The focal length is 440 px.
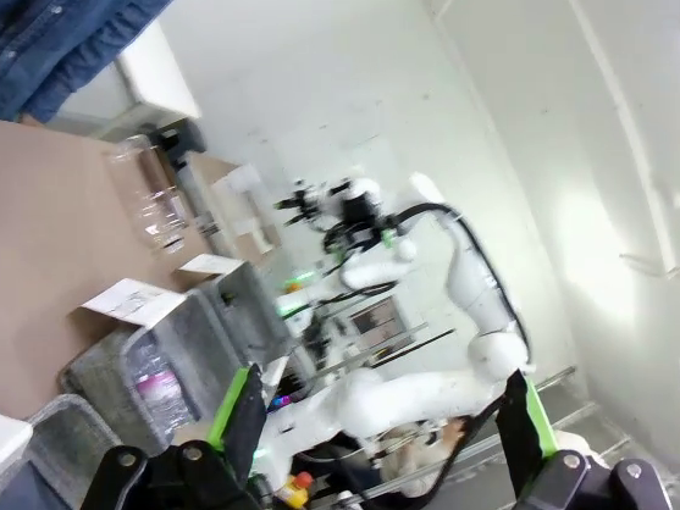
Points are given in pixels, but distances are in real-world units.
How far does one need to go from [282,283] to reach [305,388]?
1.909 ft

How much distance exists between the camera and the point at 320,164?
3.89 metres

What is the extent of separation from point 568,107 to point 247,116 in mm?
2695

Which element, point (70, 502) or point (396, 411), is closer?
point (70, 502)

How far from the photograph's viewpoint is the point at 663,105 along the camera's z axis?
1.75 metres

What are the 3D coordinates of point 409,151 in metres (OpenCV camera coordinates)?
(0.620, -0.928, 3.870)

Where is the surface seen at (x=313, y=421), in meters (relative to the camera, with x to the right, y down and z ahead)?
(-0.061, 0.370, 0.936)

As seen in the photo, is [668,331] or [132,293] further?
[668,331]

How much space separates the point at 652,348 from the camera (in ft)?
8.17

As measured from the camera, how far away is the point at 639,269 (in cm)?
244.6

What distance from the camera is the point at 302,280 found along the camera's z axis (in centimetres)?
234.0

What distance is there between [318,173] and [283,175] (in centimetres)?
30.7

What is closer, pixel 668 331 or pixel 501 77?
pixel 668 331

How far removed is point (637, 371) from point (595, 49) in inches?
91.18

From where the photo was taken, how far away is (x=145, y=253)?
77.0 cm

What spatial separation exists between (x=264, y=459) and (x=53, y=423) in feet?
2.24

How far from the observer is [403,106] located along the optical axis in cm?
383.0

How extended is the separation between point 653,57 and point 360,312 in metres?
2.46

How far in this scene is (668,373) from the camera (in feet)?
7.68

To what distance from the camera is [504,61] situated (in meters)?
3.18

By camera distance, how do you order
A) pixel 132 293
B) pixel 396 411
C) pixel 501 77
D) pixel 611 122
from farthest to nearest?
pixel 501 77 → pixel 611 122 → pixel 396 411 → pixel 132 293

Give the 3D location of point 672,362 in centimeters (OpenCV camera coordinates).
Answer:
(219.3, 69.0, 227.8)

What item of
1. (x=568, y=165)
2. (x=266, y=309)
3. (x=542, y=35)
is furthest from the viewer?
(x=568, y=165)
